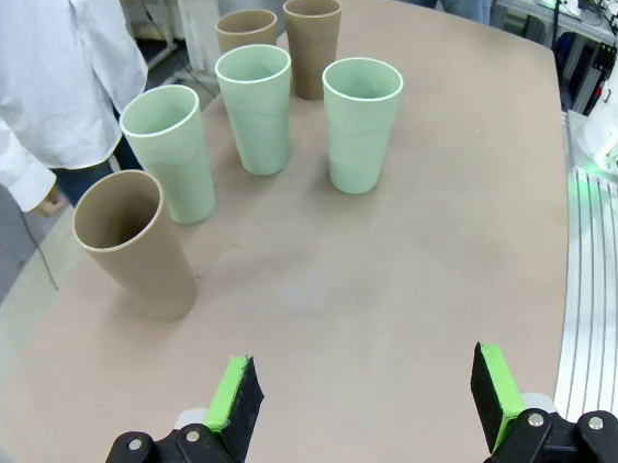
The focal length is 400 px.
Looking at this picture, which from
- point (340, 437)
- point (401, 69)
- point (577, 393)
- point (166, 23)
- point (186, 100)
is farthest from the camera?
point (166, 23)

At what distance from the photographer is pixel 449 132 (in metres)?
0.603

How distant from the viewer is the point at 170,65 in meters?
2.436

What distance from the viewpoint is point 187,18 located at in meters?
1.993

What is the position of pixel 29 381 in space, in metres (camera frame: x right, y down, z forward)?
(-0.342, 0.178, 0.373)

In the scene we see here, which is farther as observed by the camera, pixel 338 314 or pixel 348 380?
pixel 338 314

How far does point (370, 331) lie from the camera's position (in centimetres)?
41.5

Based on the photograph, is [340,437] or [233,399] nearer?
[233,399]

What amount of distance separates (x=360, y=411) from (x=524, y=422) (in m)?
0.314

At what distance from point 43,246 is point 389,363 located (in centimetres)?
178.7

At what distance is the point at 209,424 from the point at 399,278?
377 mm

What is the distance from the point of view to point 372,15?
85.6cm

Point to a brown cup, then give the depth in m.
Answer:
(138, 246), 0.299 m

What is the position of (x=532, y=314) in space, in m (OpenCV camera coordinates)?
(0.268, 0.099, 0.419)

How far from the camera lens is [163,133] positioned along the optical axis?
0.366 metres

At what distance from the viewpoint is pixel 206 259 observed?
1.549 ft

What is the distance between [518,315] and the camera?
41.9cm

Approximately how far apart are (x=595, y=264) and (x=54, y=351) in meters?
0.883
